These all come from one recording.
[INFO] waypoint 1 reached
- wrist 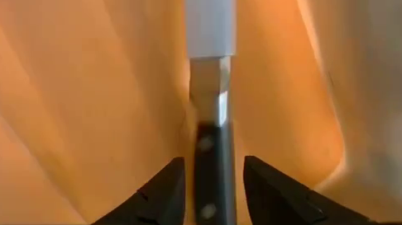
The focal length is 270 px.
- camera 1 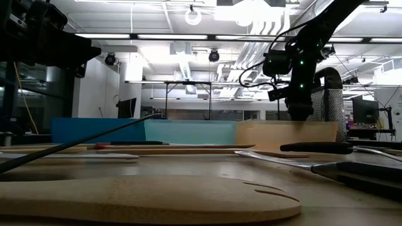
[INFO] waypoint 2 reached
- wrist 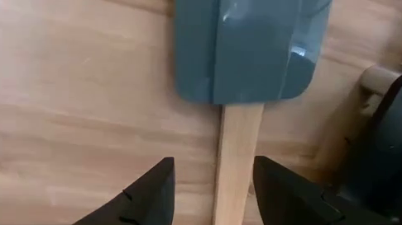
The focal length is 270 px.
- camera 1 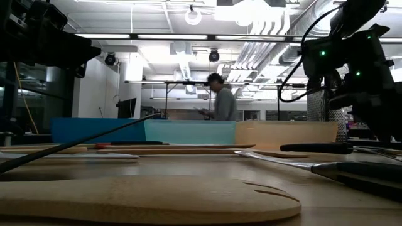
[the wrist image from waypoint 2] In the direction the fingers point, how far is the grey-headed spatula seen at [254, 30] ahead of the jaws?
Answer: 1.4 cm
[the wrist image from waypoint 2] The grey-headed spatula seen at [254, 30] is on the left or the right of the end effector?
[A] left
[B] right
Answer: B
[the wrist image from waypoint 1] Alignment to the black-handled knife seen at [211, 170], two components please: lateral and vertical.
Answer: left by 0.3 cm / down by 0.6 cm
